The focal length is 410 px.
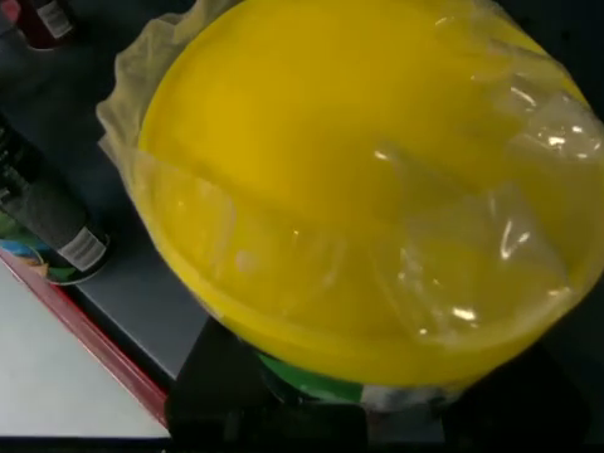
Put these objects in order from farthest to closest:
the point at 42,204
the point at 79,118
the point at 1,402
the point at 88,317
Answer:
the point at 1,402
the point at 79,118
the point at 88,317
the point at 42,204

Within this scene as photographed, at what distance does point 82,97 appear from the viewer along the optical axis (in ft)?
1.460

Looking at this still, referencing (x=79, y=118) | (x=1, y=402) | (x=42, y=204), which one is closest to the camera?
(x=42, y=204)

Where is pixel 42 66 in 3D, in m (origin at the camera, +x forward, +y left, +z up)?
(0.479, 0.295, 0.183)

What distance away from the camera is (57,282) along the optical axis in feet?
1.072

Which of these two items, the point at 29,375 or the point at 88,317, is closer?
the point at 88,317

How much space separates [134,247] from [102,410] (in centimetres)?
103.5

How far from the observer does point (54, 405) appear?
1175 millimetres

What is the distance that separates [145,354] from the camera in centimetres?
29.7

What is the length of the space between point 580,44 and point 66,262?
372 mm

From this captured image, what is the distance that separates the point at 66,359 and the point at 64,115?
104.0 centimetres

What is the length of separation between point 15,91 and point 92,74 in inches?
3.33

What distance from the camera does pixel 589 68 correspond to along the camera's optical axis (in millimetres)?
242

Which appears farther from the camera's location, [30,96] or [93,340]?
[30,96]

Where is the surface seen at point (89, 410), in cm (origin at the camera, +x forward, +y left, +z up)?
(115.9, 58.5, -51.0)

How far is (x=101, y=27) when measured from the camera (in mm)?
504

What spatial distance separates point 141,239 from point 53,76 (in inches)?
10.21

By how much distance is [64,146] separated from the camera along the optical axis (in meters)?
0.411

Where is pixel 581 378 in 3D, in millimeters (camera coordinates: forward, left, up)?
(264, -184, -100)

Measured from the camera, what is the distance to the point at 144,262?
0.335 meters

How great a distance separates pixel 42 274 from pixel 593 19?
40.1cm

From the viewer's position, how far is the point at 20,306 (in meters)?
1.321

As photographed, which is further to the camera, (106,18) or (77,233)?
(106,18)
